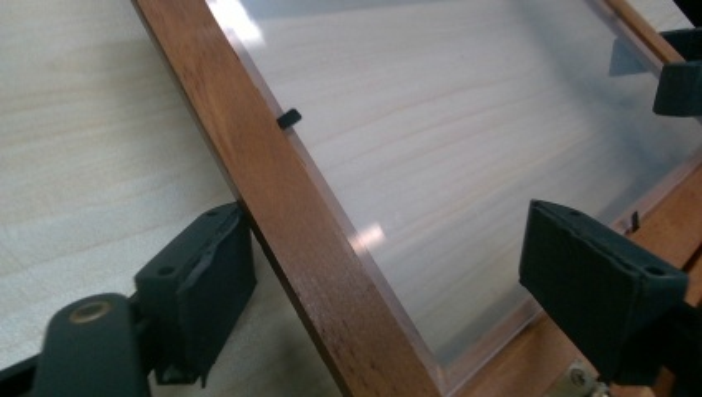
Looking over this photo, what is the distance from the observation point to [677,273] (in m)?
0.06

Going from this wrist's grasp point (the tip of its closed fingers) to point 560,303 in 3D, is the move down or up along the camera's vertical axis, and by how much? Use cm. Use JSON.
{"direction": "down", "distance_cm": 1.7}

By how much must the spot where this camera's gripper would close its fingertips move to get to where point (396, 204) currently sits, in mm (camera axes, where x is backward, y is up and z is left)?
(-38, 5, -9)

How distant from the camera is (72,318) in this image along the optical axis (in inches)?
2.28

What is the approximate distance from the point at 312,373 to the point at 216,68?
9.5 cm

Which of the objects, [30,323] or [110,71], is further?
[110,71]

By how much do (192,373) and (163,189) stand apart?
71 millimetres

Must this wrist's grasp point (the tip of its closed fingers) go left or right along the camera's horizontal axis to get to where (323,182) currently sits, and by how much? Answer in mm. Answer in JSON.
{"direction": "left", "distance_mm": 20}

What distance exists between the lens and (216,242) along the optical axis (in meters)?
0.07

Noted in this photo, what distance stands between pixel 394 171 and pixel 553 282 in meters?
0.08

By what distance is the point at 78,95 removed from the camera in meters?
0.12

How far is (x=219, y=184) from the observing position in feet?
0.41

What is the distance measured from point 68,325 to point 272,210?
41mm

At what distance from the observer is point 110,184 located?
0.371 feet

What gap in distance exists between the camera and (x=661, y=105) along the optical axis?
168mm

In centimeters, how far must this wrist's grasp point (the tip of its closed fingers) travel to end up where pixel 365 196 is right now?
3.5

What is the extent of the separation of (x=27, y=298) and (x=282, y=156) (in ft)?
0.26

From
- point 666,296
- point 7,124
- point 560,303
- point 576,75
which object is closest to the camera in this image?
point 666,296

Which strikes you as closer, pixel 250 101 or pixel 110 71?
pixel 250 101

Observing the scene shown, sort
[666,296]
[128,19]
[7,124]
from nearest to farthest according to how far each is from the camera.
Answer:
[666,296]
[7,124]
[128,19]

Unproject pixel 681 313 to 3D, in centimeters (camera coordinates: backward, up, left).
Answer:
(-6.3, -2.0, -5.8)

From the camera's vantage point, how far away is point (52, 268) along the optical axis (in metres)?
0.10

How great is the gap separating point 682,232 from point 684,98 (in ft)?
0.21

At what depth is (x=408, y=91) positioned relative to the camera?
180 millimetres

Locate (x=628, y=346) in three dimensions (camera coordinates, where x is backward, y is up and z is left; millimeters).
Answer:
(-66, -27, -51)

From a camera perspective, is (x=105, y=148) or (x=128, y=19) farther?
(x=128, y=19)

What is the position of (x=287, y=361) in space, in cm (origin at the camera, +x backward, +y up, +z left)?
(-11.3, -5.1, 2.0)
